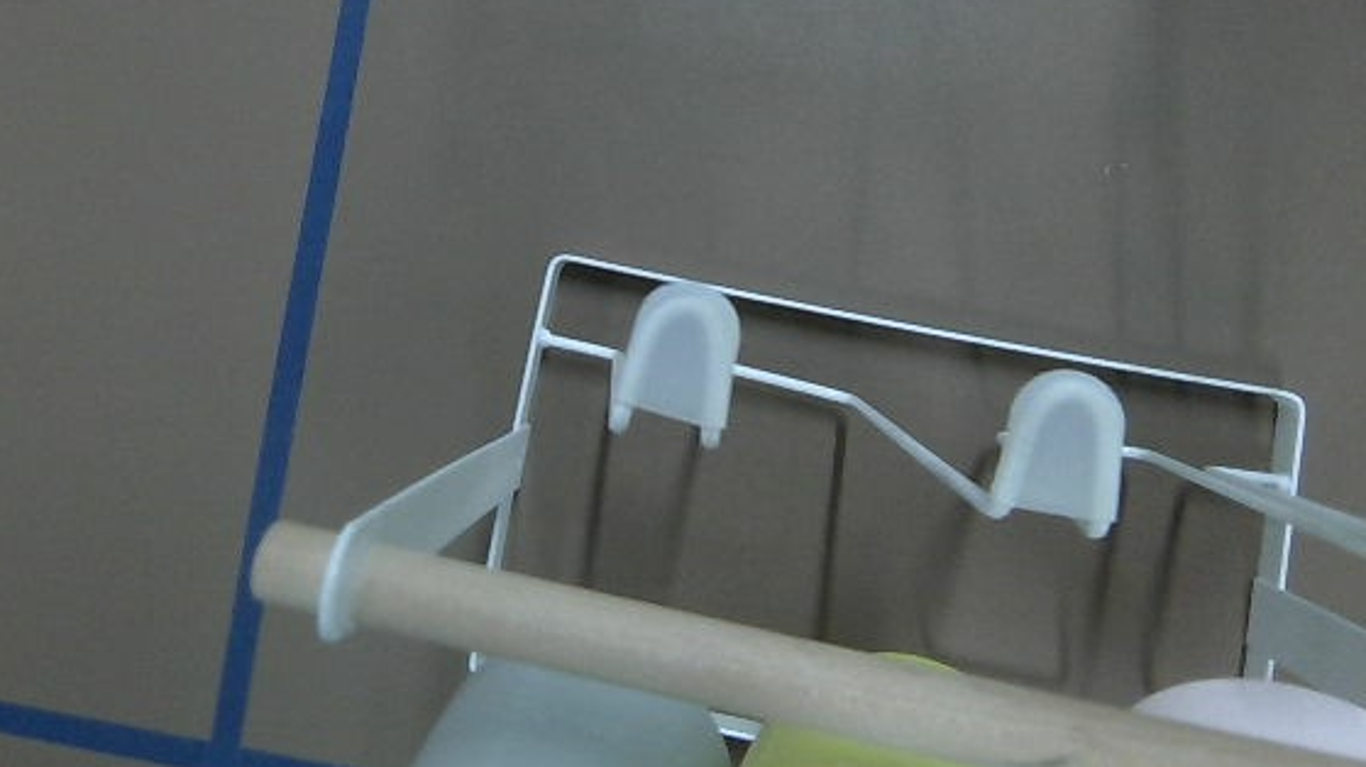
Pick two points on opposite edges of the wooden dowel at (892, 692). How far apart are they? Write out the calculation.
Real size ~ 1.2 cm
Edges: (881, 744), (898, 665)
Apparent size = sqrt((898 - 881)**2 + (744 - 665)**2) = 81 px
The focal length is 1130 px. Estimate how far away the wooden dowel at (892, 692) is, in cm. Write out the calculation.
Depth = focal length * real size / apparent size = 1130 * 1.2 / 81 = 16.7 cm
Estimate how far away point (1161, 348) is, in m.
0.346
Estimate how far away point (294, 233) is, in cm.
37.2
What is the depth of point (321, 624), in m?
0.184
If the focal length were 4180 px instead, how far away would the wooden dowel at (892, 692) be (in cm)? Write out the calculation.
Depth = focal length * real size / apparent size = 4180 * 1.2 / 81 = 61.9 cm
